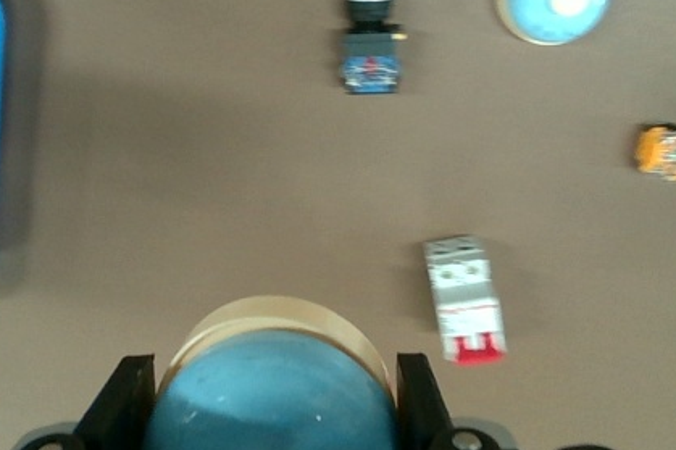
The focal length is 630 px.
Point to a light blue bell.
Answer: (273, 449)
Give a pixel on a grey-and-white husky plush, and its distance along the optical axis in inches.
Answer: I'd need a view that shows the grey-and-white husky plush, and this one doesn't.
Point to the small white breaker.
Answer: (463, 299)
